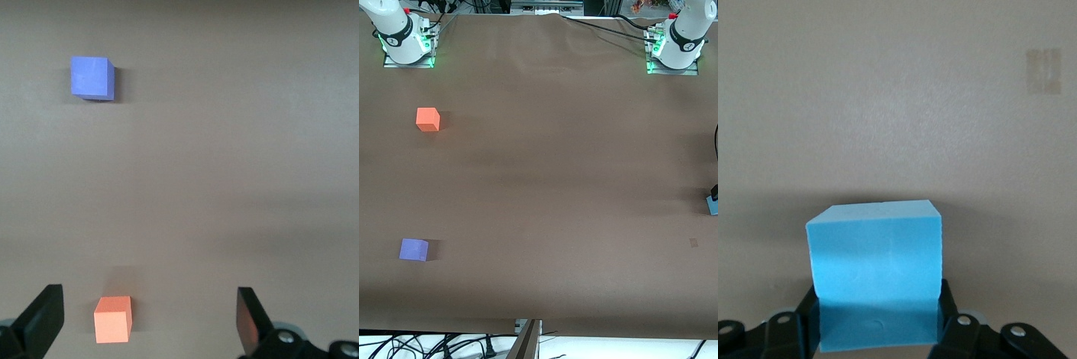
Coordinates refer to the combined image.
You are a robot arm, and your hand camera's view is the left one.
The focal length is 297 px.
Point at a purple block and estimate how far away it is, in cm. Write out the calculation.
Location: (91, 77)
Edges: (71, 78), (114, 78)
Size in the image = 114 − 71 = 43 px
Real size ≈ 7.3 cm
Distance = focal length × real size / size in the image = 297 × 7.3 / 43 = 50.4 cm
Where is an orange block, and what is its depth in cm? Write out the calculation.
Location: (113, 319)
Edges: (94, 320), (132, 319)
Size in the image = √((132 − 94)² + (320 − 319)²) = 38 px
Real size ≈ 7.5 cm
Distance = focal length × real size / size in the image = 297 × 7.5 / 38 = 58.6 cm
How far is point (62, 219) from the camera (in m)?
0.577
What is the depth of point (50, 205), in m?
0.573
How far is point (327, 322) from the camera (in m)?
0.619
